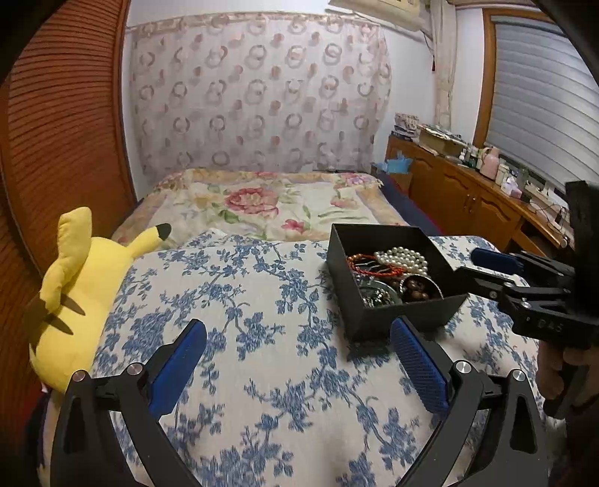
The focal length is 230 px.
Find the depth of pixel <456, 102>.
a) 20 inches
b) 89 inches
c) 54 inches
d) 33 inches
c)
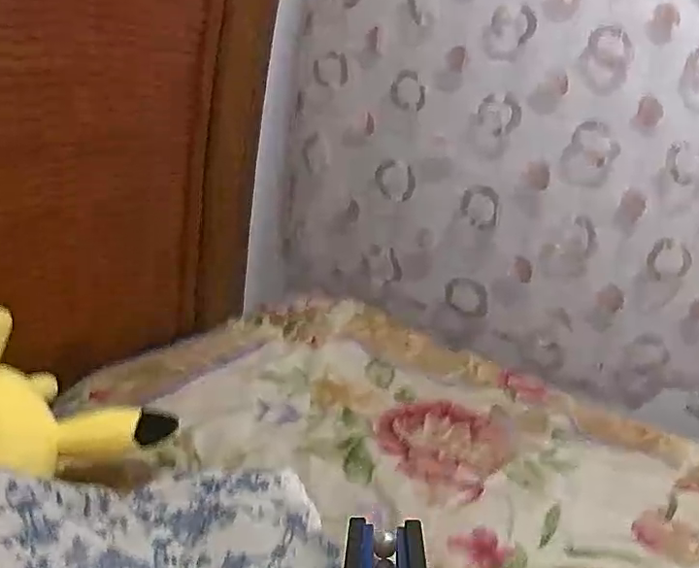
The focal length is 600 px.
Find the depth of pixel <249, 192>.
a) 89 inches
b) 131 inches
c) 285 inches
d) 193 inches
a)
